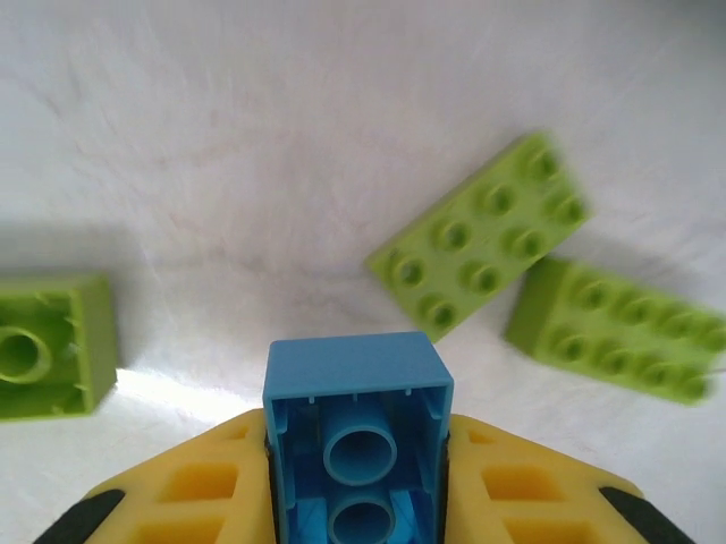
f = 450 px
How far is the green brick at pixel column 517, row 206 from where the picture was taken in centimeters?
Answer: 12.8 cm
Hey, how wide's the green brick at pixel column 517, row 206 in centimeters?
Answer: 3.2 cm
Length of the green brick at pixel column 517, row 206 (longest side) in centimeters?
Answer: 6.2 cm
